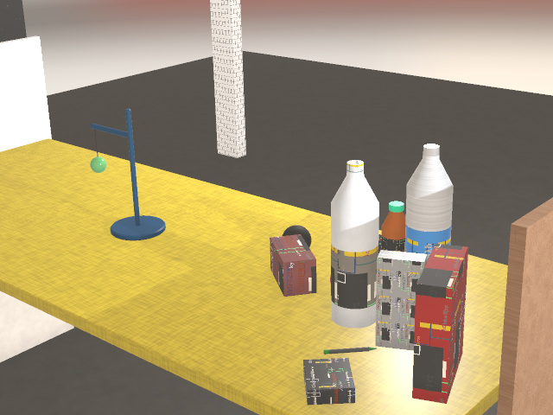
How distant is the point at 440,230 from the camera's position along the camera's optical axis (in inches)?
66.93

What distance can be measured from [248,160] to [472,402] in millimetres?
3590

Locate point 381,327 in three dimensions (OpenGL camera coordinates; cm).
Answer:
(18.7, -21.3, -159.1)

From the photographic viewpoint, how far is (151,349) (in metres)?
1.62

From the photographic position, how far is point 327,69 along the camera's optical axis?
709.8 cm

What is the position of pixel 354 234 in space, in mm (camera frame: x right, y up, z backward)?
(140, -49, -1605)

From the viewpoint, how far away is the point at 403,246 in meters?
1.82

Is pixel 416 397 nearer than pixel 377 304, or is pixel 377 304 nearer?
pixel 416 397

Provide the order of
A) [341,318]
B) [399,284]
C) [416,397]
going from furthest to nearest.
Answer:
1. [341,318]
2. [399,284]
3. [416,397]

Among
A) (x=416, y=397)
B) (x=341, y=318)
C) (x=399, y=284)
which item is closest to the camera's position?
(x=416, y=397)

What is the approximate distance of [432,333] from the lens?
4.578ft

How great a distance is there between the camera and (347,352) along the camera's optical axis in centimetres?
158.6

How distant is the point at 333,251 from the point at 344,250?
31 millimetres

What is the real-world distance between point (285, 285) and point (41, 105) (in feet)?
4.63

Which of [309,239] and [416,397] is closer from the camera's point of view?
[416,397]

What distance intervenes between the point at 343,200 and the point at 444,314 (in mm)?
317

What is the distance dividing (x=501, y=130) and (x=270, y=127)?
1.40m

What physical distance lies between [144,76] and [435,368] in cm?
589.7

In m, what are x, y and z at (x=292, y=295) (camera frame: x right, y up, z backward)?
(0.032, -0.177, -1.804)

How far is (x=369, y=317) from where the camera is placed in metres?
1.67

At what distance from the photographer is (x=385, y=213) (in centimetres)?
414.7

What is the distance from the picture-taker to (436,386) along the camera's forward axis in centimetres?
142.5

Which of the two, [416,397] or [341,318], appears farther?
[341,318]
